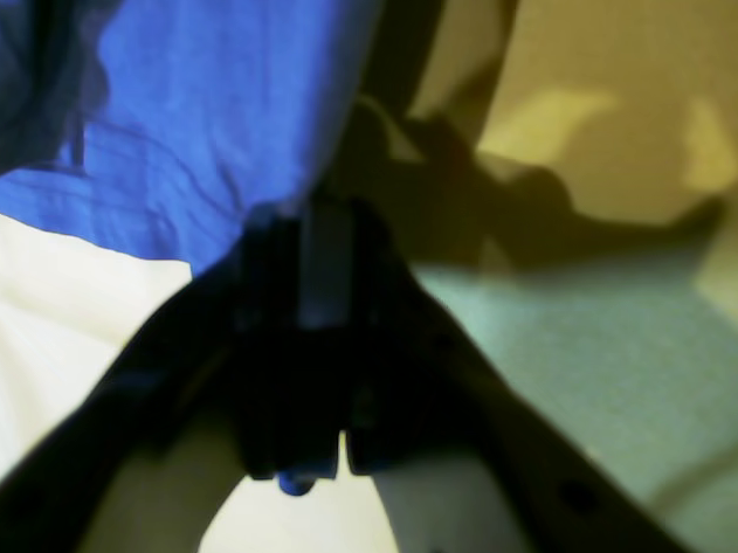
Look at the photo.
Operator: Which of the two, point (659, 184) or point (76, 37), is further from the camera?
Robot: point (76, 37)
Operator: From where this photo was taken, how far away is point (200, 337)?
Robot: 85 mm
Operator: Tell me the distance between the camera and point (545, 160).
Robot: 121 mm
Operator: please estimate depth for point (60, 220)
Robot: 204 mm
Operator: what depth is point (5, 408) at
Robot: 296 mm
Operator: What's the distance from my viewpoint to point (650, 82)?
Robot: 107 mm
Operator: Now find how far point (650, 82) is from point (200, 337).
Robot: 81 mm
Operator: Report the point-to-point distance between point (76, 37) and point (5, 408).
Robot: 210 mm
